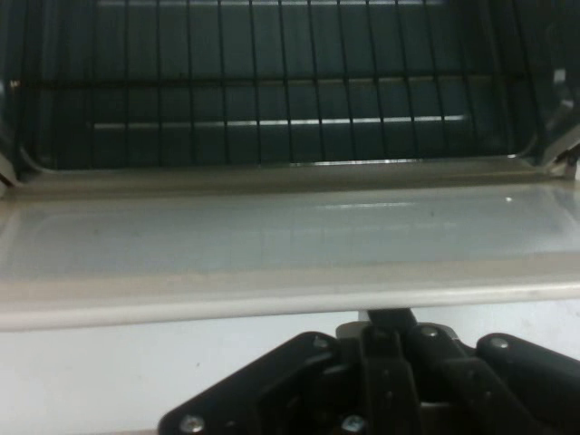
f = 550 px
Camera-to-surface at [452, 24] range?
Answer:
From where the picture was taken, the surface at [452, 24] is about 0.462 metres away.
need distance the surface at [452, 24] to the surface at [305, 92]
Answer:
The surface at [452, 24] and the surface at [305, 92] sit about 0.140 metres from each other.
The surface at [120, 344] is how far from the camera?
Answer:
From where the picture was taken, the surface at [120, 344] is about 0.389 metres away.
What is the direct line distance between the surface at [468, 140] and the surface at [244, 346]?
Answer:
A straight line from the surface at [468, 140] to the surface at [244, 346] would be 0.235 metres long.
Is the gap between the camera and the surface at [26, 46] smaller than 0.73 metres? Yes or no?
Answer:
yes
